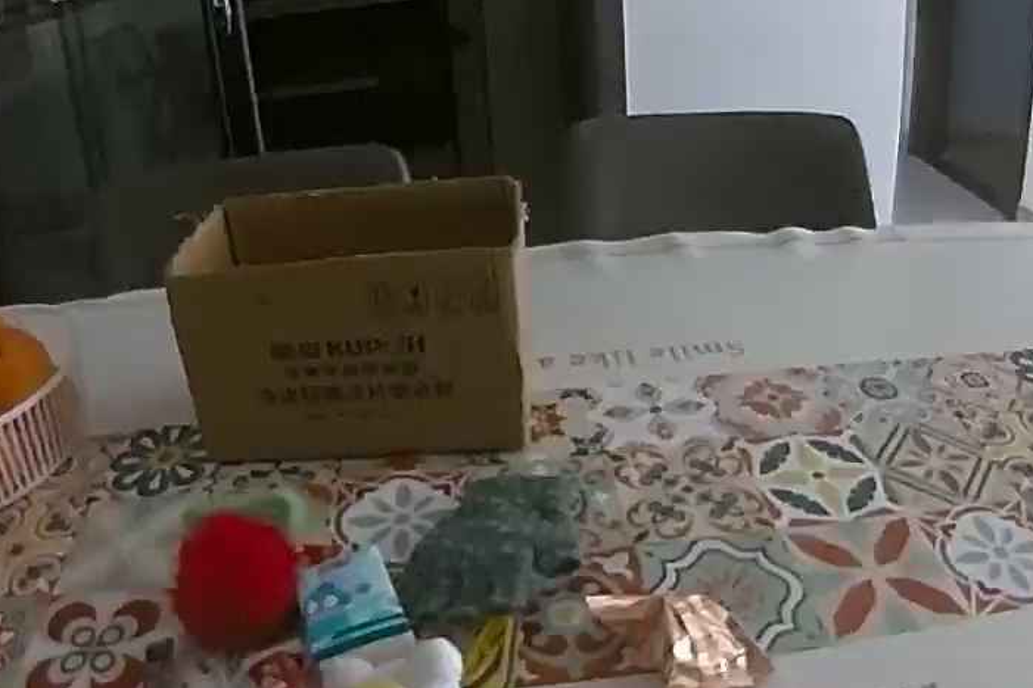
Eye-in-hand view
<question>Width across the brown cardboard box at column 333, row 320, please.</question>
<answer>228 mm.</answer>
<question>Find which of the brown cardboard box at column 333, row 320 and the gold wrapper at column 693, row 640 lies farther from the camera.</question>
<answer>The brown cardboard box.</answer>
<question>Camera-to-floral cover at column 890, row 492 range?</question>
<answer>556 mm.</answer>
